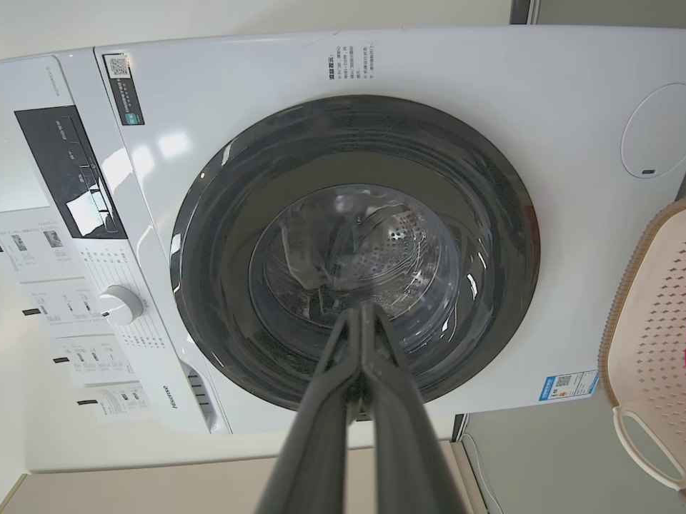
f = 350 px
checking depth order, the surface at (506, 484) or the laundry basket near (658, 322) nearer the camera? Answer: the laundry basket near (658, 322)
If you measured straight from the laundry basket near (658, 322) to the surface at (88, 140) with a ruler, what would you get? Answer: 709 millimeters
What distance is the surface at (87, 172) from the camera at? Answer: 410 millimeters
